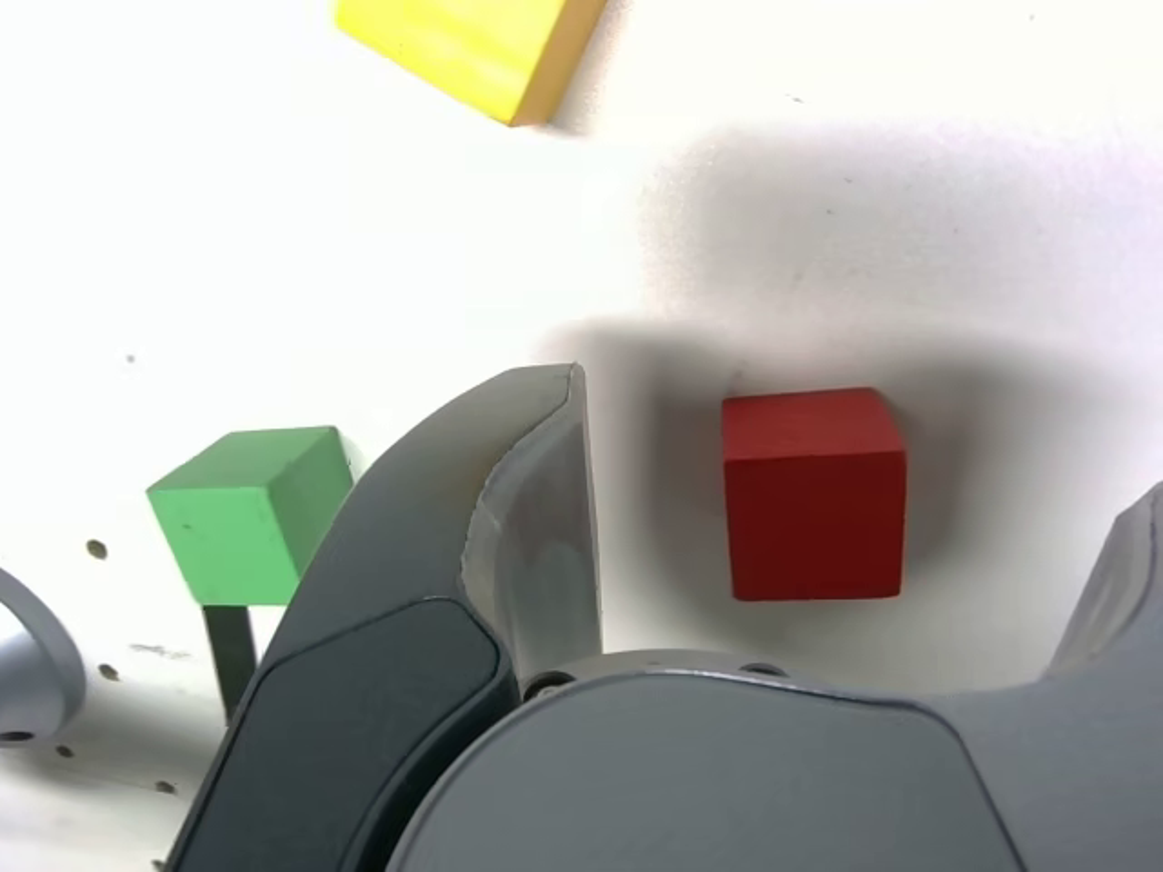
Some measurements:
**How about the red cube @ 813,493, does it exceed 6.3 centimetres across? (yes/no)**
no

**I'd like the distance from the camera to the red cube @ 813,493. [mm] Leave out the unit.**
161

